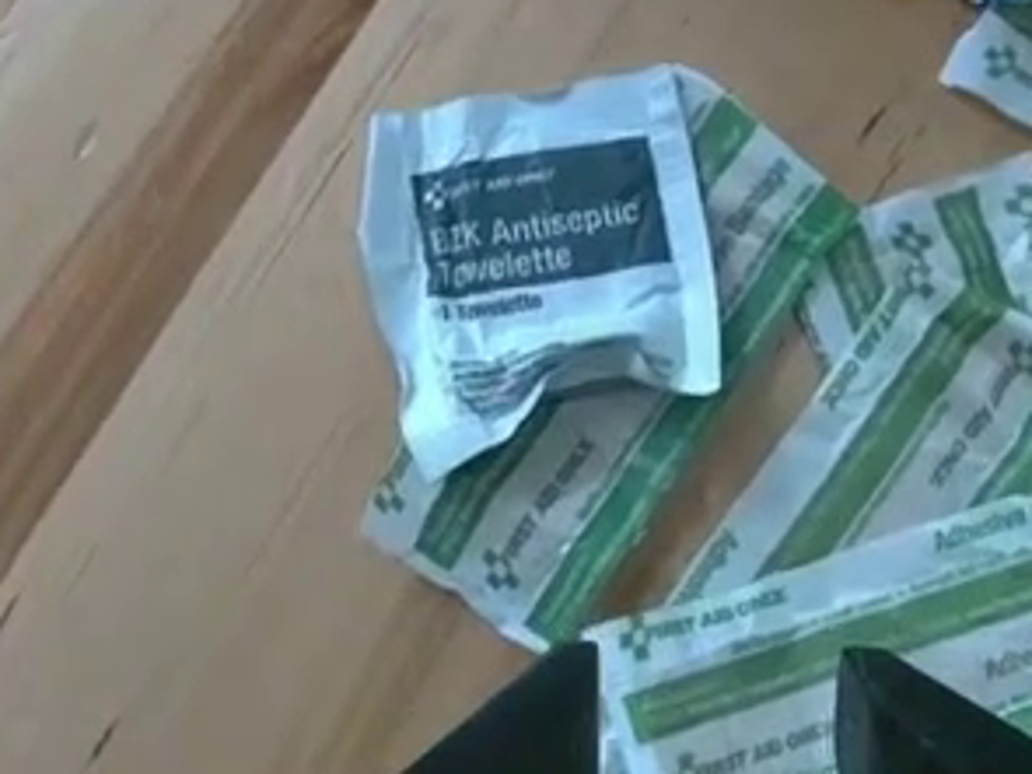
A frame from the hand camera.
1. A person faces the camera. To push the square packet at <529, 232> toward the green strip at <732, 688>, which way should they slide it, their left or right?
left
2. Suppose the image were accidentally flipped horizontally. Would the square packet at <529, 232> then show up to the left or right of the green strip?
right
